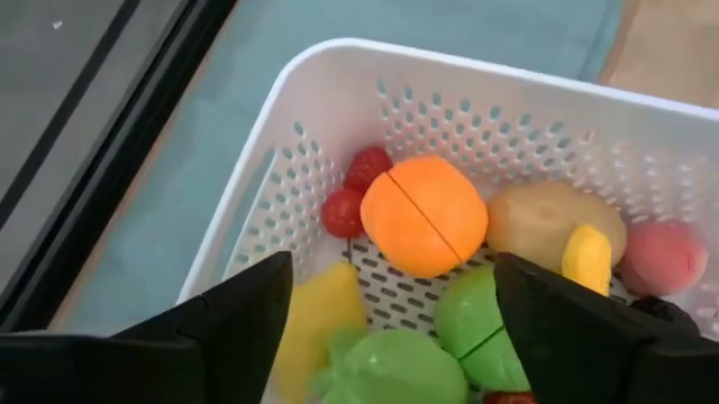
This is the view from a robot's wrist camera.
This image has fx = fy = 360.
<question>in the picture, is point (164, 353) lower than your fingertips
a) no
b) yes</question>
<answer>b</answer>
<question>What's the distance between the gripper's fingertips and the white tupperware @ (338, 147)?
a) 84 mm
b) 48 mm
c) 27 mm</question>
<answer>a</answer>
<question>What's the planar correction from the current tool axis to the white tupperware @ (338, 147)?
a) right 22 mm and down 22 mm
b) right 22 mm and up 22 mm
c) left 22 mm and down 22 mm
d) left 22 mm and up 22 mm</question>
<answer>d</answer>
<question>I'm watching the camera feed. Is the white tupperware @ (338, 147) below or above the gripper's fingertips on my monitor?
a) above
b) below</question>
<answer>a</answer>
